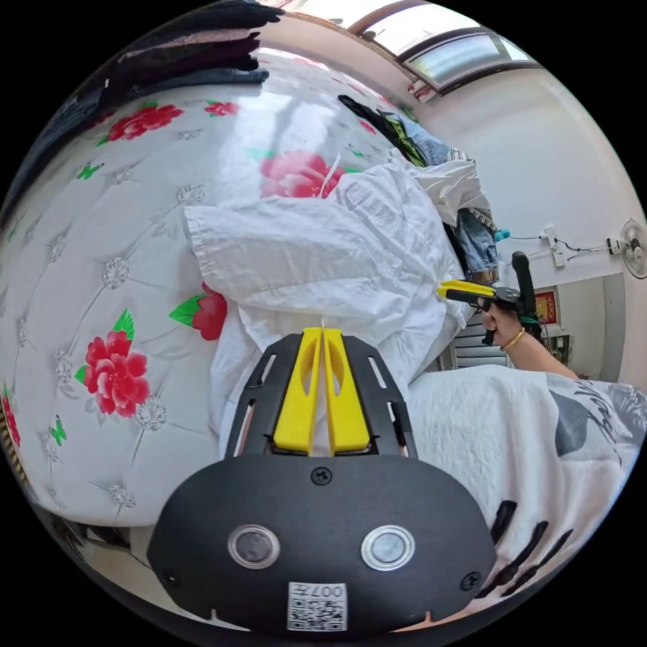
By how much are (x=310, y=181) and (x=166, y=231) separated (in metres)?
0.238

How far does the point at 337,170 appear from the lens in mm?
306

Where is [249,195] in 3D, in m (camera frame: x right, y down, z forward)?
(-0.103, -0.183, 0.210)

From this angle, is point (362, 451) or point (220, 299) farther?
point (220, 299)

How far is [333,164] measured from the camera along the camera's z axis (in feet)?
0.998

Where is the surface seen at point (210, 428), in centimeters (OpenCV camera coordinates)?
(-11.9, 10.4, 16.0)

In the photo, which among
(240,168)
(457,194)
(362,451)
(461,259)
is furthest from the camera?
(461,259)

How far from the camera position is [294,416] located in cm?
6.9

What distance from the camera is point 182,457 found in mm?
136

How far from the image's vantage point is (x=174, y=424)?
14.0 cm

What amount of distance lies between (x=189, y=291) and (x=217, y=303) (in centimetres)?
3.4

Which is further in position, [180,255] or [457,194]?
[457,194]

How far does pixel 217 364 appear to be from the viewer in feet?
0.568

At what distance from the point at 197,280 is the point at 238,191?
13.8 centimetres

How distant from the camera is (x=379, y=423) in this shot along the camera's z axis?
0.218 feet

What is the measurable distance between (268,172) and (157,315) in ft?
0.843

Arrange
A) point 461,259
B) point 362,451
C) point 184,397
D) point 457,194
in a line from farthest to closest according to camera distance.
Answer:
point 461,259 > point 457,194 > point 184,397 > point 362,451

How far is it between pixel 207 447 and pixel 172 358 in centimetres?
10.1

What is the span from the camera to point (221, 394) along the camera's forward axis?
0.171 m

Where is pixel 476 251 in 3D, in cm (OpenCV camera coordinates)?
(61.0, -30.7, 57.7)

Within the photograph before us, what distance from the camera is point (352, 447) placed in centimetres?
6.1

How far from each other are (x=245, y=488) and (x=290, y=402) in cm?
3.9
